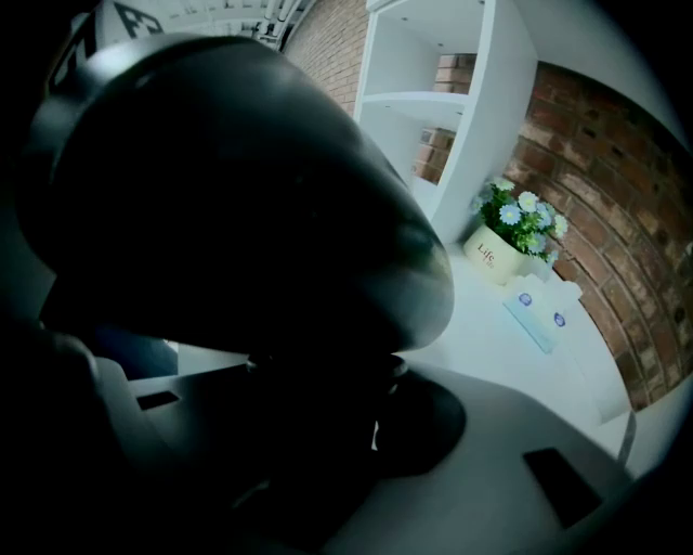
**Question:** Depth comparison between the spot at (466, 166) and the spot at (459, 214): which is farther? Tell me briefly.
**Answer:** Probably the spot at (459, 214).

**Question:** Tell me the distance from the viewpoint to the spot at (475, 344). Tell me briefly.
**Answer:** Around 171 millimetres.

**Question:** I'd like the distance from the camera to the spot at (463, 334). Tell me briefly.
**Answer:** Approximately 181 millimetres.

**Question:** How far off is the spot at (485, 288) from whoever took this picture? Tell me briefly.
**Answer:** The camera is 243 millimetres from the spot at (485, 288).

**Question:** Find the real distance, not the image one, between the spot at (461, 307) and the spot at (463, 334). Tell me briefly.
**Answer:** Somewhere around 46 millimetres.

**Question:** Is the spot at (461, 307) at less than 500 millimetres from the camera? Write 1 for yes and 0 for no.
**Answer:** 1

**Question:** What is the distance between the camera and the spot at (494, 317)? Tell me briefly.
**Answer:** About 202 millimetres from the camera.

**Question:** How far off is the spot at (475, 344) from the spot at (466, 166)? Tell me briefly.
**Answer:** Just about 251 millimetres.

